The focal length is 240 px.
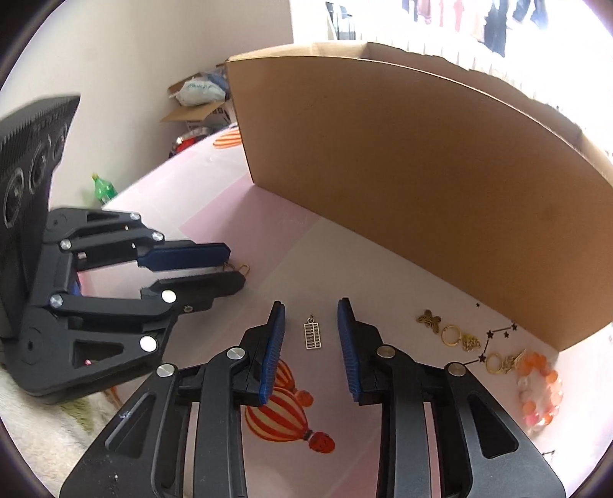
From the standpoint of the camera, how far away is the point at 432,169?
89 mm

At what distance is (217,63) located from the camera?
0.916m

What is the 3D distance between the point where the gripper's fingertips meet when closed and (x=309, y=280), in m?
0.024

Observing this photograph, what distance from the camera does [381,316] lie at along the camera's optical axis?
0.126 m

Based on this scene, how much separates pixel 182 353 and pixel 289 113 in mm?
152

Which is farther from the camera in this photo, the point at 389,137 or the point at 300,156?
the point at 300,156

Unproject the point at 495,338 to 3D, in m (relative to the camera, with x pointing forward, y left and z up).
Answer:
(0.108, -0.115, -0.054)

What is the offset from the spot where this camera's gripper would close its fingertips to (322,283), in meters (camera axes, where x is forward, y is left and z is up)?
(0.012, -0.004, 0.018)

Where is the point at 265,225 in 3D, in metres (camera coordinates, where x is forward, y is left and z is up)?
(0.172, 0.035, 0.020)

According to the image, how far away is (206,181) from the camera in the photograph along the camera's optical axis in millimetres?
215

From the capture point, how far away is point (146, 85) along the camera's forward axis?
70.5 centimetres

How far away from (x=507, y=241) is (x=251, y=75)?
0.536 feet

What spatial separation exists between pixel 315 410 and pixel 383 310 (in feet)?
0.219

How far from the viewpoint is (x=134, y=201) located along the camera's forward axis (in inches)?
8.31

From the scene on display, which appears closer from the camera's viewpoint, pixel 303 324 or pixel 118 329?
pixel 118 329

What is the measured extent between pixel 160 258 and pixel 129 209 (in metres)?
0.152

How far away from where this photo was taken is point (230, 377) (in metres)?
0.066

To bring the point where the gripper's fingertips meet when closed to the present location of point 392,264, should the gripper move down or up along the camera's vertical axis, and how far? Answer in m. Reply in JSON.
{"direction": "up", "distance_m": 0.029}

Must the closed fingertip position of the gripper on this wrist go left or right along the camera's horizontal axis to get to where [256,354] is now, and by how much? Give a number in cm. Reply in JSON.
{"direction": "left", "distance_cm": 2.2}

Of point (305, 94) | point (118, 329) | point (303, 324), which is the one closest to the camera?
point (118, 329)

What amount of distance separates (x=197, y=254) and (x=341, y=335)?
0.319ft

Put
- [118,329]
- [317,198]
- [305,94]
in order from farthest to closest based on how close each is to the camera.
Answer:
[317,198] > [305,94] > [118,329]

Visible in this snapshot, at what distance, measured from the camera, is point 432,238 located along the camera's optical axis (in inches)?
4.68

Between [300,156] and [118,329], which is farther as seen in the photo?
[300,156]

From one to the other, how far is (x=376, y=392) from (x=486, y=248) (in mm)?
88

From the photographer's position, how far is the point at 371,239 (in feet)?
0.511

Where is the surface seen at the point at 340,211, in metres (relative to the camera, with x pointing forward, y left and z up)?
(0.155, -0.018, 0.027)
